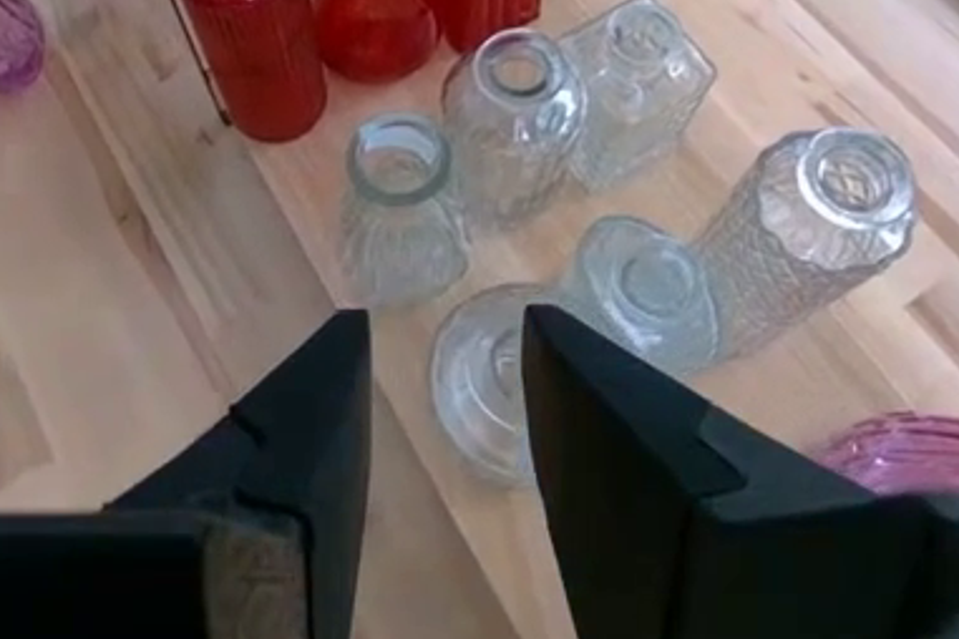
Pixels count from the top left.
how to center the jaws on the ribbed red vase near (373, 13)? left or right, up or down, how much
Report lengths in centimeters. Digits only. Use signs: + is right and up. [-0.9, 0.3]
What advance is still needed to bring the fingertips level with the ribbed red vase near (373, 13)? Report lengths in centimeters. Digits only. 29.6
